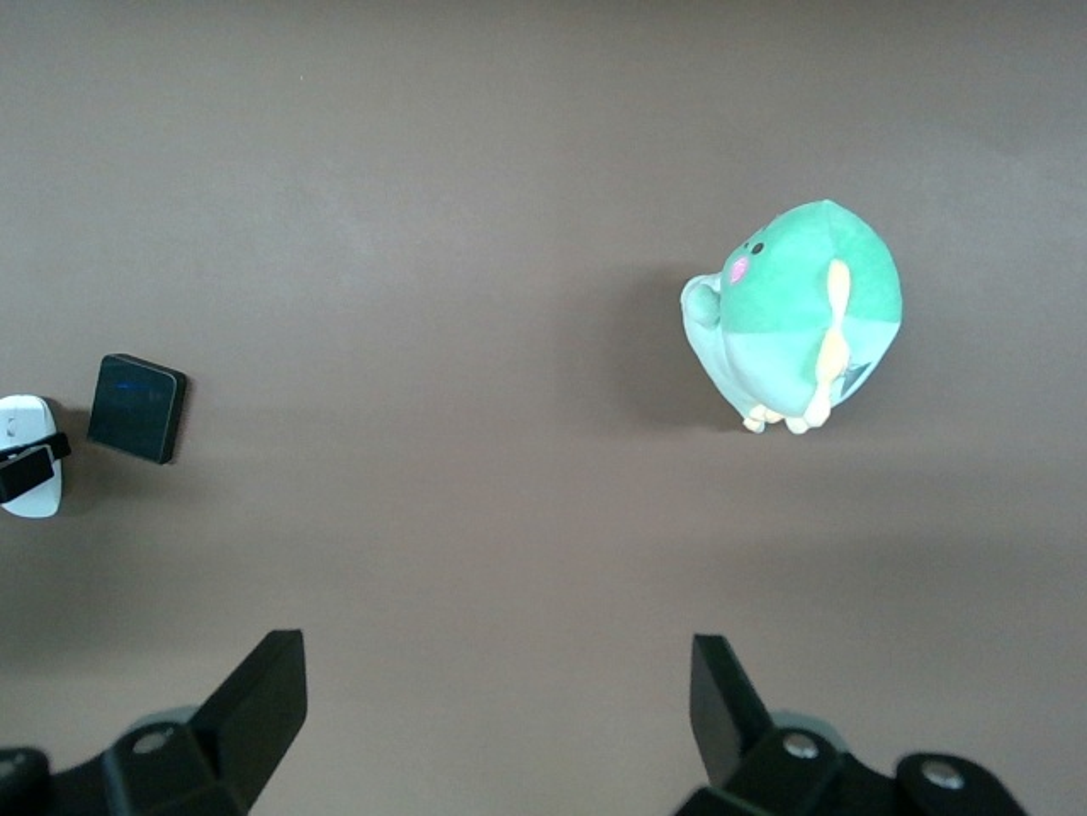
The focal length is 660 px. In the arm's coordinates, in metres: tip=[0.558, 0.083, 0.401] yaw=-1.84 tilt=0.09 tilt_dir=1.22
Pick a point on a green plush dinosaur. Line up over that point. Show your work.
Green plush dinosaur: at (795, 320)
Going straight down, the gripper lands at: (571, 428)
Error right in the image ≈ 0.134 m
Error up in the image ≈ 0.087 m
Image right, in the arm's axes = (cos(yaw), sin(yaw)) = (cos(-1.84), sin(-1.84)) = (-0.266, -0.964)
Image up, in the arm's axes = (-sin(yaw), cos(yaw)) = (0.964, -0.266)
Move = error right × image right + error up × image up = 0.134 × (-0.266, -0.964) + 0.087 × (0.964, -0.266) = (0.048, -0.152) m
Target = tip + move = (0.558, 0.083) + (0.048, -0.152) = (0.606, -0.069) m
Length of the move = √(0.048² + (-0.152)²) = 0.159 m
Lined up already (within 0.02 m)? 0.159 ≥ 0.02, so no
